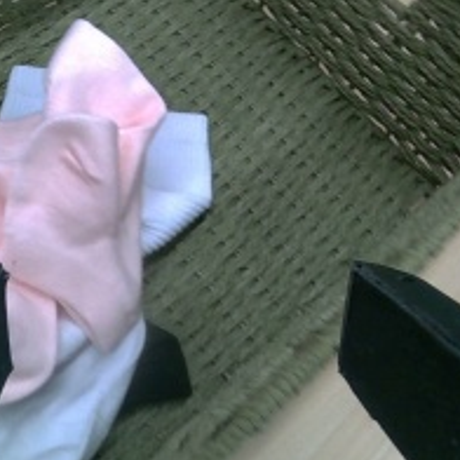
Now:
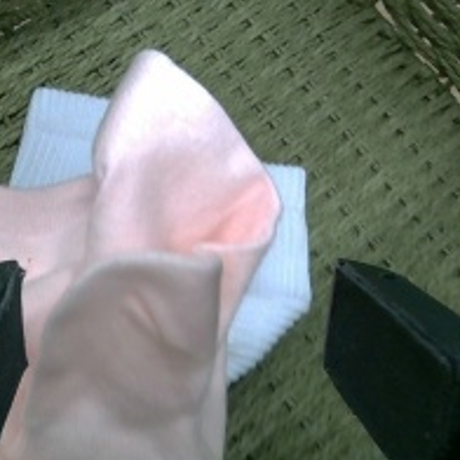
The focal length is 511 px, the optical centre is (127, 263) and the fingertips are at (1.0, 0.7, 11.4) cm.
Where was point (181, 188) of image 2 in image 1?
[100, 99]
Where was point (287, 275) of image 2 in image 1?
[192, 183]
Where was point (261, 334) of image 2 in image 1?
[171, 216]
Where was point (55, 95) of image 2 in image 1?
[26, 69]
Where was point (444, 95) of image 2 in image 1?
[314, 68]
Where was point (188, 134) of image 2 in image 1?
[101, 65]
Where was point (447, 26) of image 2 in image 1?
[307, 19]
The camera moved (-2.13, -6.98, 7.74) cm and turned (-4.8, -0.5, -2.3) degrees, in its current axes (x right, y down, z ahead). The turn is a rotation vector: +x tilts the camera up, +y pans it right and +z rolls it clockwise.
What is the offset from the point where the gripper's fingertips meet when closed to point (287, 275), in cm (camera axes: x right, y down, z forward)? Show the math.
In image 1: (192, 183)
Lens distortion: small
Without the rotation = (192, 183) rotated by (4.8, 0.5, 2.3) degrees = (202, 141)
Shift in y = 141 - 275 = -134 px
Pixels from centre = 141 - 263 = -122 px
Depth = (focal length · move down - pixels from centre · move ahead) / shift = (511 · (-6.98) - (-122) · 7.74) / (-134) = (-3566.78 - (-944.28)) / (-134) = -2622.5 / (-134) = 19.6 cm
Right of the camera = (x - centre x) · depth / focal length = (287 - 127) · 19.6 / 511 = 6.1 cm
Down from the camera = (y - centre y) · depth / focal length = (275 - 263) · 19.6 / 511 = 0.5 cm
Offset = (right, down, depth) - fingertips = (6.1, 0.5, 19.6) - (1.0, 0.7, 11.4) = (5.1, -0.2, 8.2) cm
Would closing now pinch that exact spot? no
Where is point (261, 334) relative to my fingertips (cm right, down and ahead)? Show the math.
In image 1: (171, 216)
Lens distortion: small
Without the rotation = (171, 216) rotated by (4.8, 0.5, 2.3) degrees = (179, 174)
Shift in y = 174 - 334 = -160 px
Pixels from centre = 174 - 263 = -89 px
Depth = (focal length · move down - pixels from centre · move ahead) / shift = (511 · (-6.98) - (-89) · 7.74) / (-160) = (-3566.78 - (-688.86)) / (-160) = -2877.92 / (-160) = 18.0 cm
Right of the camera = (x - centre x) · depth / focal length = (261 - 127) · 18.0 / 511 = 4.7 cm
Down from the camera = (y - centre y) · depth / focal length = (334 - 263) · 18.0 / 511 = 2.5 cm
Offset = (right, down, depth) - fingertips = (4.7, 2.5, 18.0) - (1.0, 0.7, 11.4) = (3.7, 1.8, 6.6) cm
Would closing now pinch that exact spot? no
